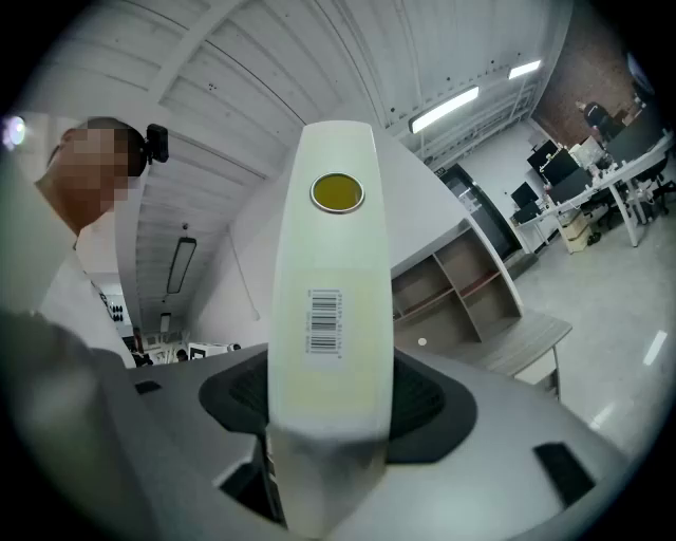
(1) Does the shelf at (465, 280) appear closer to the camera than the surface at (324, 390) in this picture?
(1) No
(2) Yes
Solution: (1)
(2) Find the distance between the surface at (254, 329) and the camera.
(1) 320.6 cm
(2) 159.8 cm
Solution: (2)
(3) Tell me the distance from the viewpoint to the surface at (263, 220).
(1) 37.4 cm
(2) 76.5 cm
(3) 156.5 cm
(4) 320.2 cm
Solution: (3)
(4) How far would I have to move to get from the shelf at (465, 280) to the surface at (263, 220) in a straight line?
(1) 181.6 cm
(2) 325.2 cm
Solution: (1)
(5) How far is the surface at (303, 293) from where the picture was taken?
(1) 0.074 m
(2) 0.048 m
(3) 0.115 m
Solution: (1)
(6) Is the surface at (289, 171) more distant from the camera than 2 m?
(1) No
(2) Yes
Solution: (1)
